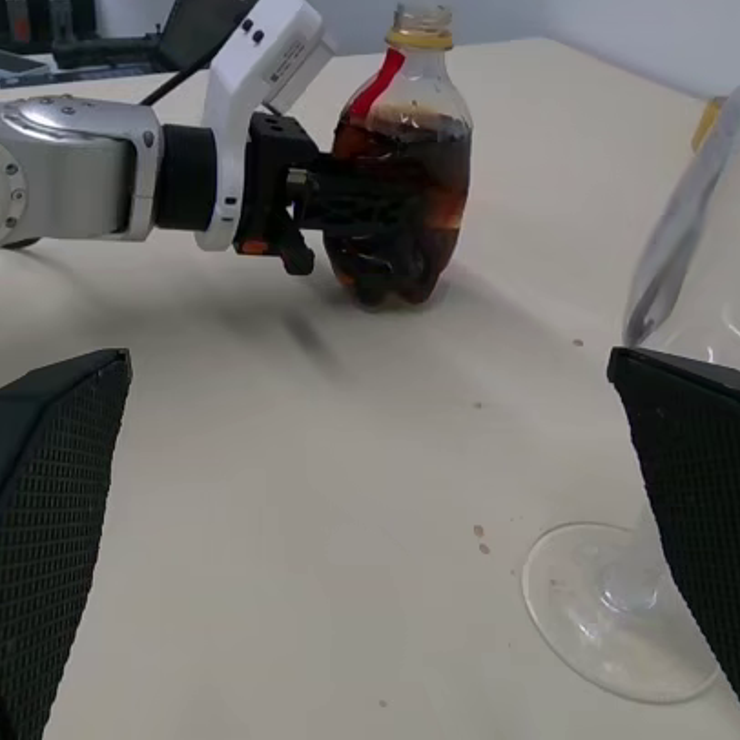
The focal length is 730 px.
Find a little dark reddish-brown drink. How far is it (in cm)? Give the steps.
Location: (405, 128)
Edge pixels: (389, 301), (413, 9)
Apparent size = sqrt((413 - 389)^2 + (301 - 9)^2) = 293 px
True size: about 14.9 cm
Distance from the camera = focal length * true size / apparent size = 730 * 14.9 / 293 = 37.1 cm
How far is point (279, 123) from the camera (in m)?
0.338
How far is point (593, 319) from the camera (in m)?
0.405
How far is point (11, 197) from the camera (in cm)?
29.1
